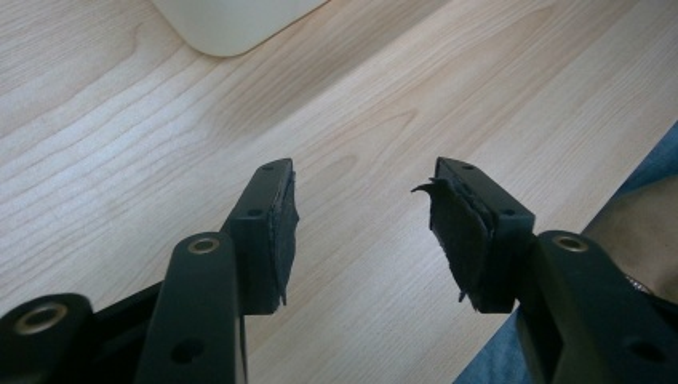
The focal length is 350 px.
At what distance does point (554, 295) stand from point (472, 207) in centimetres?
2.8

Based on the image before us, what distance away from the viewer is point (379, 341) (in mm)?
180

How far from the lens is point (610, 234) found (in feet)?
0.885

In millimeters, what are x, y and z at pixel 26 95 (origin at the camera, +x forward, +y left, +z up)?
(173, 157, 49)

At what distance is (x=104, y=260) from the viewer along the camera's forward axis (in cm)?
16.4

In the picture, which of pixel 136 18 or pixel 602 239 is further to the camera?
pixel 602 239

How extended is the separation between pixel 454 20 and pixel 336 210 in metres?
0.154

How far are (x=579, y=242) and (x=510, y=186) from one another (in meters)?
0.153

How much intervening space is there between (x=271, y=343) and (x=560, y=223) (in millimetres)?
186

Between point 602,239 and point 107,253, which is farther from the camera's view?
point 602,239

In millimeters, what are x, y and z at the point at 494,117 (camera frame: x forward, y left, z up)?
(222, -100, 48)

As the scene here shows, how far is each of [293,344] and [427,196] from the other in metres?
0.109

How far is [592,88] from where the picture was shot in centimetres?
24.2

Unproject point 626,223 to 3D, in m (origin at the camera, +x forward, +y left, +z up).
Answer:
(0.272, -0.226, -0.024)

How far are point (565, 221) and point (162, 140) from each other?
0.241 metres

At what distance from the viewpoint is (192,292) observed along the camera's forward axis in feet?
0.204

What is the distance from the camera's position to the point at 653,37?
26.4cm

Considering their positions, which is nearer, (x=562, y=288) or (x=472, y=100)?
(x=562, y=288)

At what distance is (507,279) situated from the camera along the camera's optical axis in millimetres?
81

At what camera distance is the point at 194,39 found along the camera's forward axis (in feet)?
0.595

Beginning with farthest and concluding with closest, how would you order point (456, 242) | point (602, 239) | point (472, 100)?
point (602, 239), point (472, 100), point (456, 242)

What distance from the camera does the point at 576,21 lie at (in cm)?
25.2

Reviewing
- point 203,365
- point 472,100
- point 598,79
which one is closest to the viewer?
point 203,365
